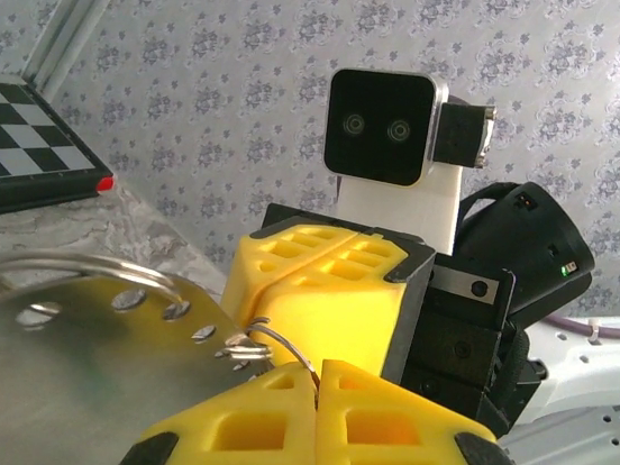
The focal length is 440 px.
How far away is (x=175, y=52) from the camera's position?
2.269 feet

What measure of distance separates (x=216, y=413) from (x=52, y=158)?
563mm

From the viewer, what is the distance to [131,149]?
75.4cm

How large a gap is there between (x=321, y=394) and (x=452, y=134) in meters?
0.121

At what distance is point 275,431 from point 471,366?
0.105 metres

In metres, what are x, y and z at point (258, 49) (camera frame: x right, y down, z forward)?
(-0.078, -0.278, 0.664)

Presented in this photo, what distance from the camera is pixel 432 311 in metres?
0.169

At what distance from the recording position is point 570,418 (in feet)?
1.278

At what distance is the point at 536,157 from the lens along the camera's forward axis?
2.048 feet

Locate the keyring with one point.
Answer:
(83, 258)

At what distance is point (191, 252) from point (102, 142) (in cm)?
27.8

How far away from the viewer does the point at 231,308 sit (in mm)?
107

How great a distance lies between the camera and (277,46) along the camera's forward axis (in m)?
0.657

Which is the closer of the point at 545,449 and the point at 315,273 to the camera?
the point at 315,273

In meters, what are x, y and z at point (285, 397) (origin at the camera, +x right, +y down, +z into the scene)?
(-0.004, 0.028, 0.075)

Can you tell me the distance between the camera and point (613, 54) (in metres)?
0.570

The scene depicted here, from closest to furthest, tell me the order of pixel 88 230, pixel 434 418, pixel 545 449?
1. pixel 434 418
2. pixel 545 449
3. pixel 88 230

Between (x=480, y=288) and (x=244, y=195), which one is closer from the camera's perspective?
(x=480, y=288)

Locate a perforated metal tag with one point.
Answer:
(66, 370)
